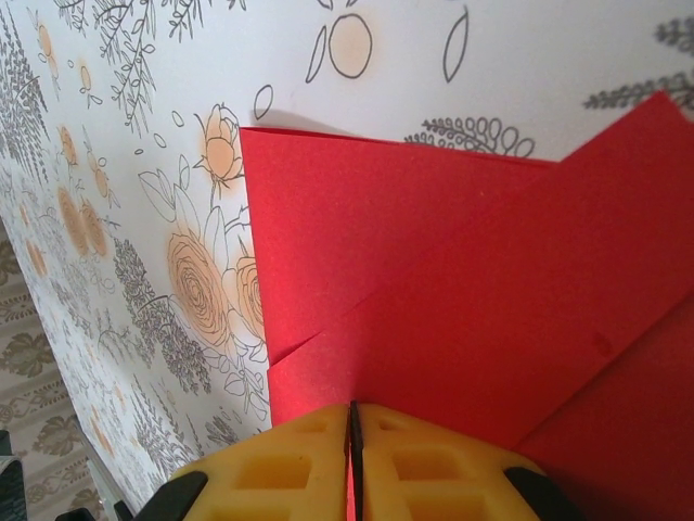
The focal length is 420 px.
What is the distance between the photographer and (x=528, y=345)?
0.058 m

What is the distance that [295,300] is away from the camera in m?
0.093

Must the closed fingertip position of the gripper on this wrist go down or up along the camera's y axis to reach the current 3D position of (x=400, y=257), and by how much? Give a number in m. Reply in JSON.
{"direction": "up", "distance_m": 0.036}

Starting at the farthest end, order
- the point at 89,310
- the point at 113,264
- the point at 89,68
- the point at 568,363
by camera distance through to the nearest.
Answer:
the point at 89,310 → the point at 113,264 → the point at 89,68 → the point at 568,363

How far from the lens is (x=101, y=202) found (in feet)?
0.607

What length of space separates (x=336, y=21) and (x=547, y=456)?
7.4cm

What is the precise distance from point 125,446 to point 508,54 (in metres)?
0.408

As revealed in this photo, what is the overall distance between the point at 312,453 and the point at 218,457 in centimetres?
1.5

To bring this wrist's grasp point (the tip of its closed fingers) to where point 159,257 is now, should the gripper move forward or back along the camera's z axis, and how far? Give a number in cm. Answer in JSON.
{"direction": "forward", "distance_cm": 6.1}

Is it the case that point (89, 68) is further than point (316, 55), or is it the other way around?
point (89, 68)

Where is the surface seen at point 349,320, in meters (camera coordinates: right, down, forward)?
(0.000, 0.012, 0.082)

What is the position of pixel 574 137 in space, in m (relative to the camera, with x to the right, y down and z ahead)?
(0.025, -0.014, 0.047)

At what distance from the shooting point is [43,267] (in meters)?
0.371

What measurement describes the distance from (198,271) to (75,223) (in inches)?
5.79

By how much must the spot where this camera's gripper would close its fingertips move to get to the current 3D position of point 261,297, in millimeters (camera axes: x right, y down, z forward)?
(-23, -26, 10)

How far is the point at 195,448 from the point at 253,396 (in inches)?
3.65

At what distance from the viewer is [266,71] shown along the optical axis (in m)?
0.081

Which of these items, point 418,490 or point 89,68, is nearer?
point 418,490

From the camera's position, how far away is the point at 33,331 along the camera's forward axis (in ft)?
1.990

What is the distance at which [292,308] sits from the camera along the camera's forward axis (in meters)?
0.095

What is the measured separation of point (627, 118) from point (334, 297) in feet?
0.184

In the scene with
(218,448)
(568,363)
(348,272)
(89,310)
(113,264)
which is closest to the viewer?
(568,363)

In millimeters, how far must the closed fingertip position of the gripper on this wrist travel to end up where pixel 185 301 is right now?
83

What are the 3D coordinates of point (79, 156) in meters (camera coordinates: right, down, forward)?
(-0.121, -0.046, 0.188)

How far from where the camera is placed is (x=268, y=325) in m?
0.105

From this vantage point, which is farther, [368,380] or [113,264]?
[113,264]

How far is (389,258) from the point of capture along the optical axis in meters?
0.071
